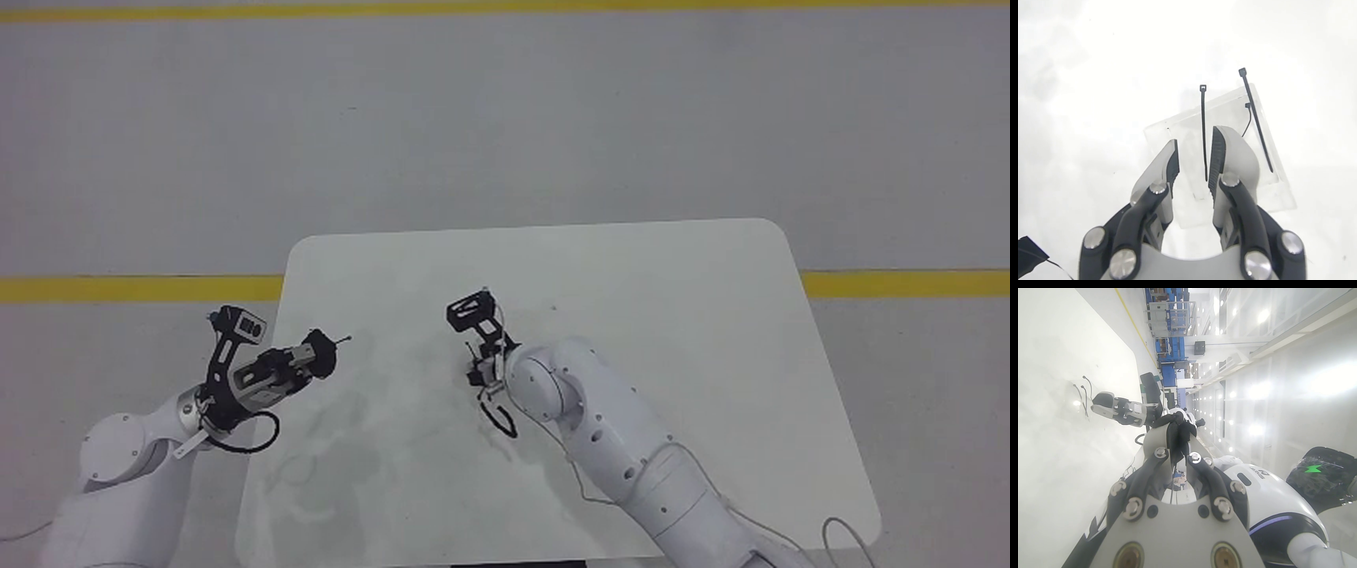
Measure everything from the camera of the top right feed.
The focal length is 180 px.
farther from camera (the surface at x=1050, y=197 vs the surface at x=1303, y=43) ... surface at x=1050, y=197
camera range to the surface at x=1066, y=137 (centimetres) ... 22.8
depth of the surface at x=1075, y=140 (centimetres) ... 22.4
direct distance the surface at x=1050, y=197–the surface at x=1303, y=43 (centimetres) ... 34.4
